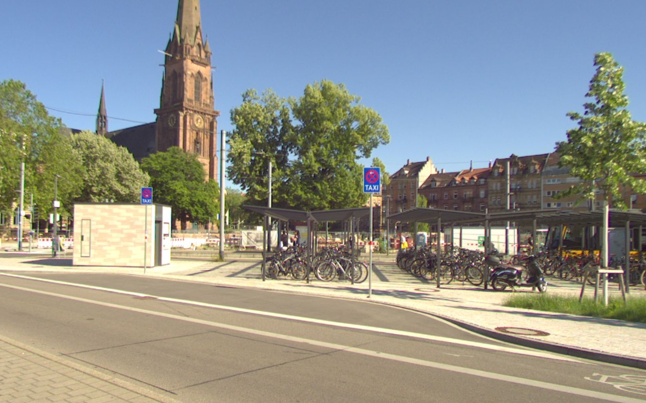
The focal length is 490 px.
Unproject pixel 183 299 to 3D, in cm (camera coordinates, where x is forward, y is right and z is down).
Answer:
(1177, -341, 233)

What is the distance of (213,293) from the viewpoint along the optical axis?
42.1 ft

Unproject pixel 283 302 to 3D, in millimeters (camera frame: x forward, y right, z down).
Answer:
(11504, -945, 2309)

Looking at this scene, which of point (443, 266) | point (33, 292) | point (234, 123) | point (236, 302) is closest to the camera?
point (236, 302)

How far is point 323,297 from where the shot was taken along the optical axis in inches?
486

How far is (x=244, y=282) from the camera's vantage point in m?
16.1

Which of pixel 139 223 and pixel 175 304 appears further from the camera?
pixel 139 223

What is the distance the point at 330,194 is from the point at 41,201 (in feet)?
118

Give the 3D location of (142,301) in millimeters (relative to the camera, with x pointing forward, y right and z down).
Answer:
(11199, -4240, 2287)

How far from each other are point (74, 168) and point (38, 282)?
179 feet

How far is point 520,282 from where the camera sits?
51.4 ft

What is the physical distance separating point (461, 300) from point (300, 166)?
4624cm

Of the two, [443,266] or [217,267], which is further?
[217,267]

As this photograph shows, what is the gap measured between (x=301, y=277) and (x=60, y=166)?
5628cm

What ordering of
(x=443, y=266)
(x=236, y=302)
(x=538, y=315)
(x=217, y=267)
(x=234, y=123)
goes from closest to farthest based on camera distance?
1. (x=538, y=315)
2. (x=236, y=302)
3. (x=443, y=266)
4. (x=217, y=267)
5. (x=234, y=123)

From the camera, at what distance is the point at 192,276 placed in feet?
59.6

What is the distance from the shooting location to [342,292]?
13988 millimetres

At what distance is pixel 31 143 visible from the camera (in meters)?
65.0

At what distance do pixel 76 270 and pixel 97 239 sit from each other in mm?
1908

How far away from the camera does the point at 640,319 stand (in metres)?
10.4

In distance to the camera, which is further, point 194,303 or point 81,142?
point 81,142

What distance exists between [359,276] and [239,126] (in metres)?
46.5

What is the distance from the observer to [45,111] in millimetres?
62640
